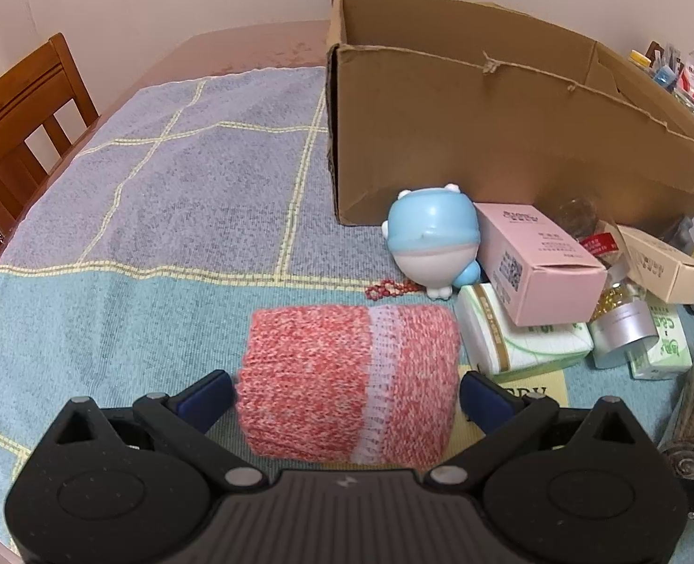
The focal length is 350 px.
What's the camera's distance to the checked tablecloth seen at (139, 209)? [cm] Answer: 21 cm.
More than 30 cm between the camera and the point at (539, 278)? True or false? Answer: False.
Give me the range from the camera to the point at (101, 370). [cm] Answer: 15 cm.
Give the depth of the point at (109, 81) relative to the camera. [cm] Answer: 103 cm.
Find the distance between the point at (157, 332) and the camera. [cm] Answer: 16 cm.
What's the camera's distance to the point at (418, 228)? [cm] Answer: 15 cm.
